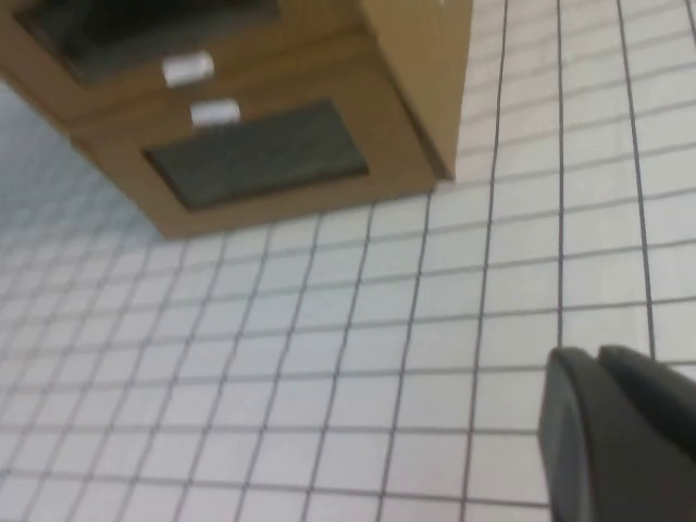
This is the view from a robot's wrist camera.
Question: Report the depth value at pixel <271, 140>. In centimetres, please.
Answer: 49.6 cm

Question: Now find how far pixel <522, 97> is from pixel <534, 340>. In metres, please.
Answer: 0.225 m

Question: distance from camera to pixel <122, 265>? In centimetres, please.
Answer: 64.4 cm

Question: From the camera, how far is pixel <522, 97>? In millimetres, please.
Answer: 521 mm

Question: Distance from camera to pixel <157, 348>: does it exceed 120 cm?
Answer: no

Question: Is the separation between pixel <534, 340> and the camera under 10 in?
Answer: no

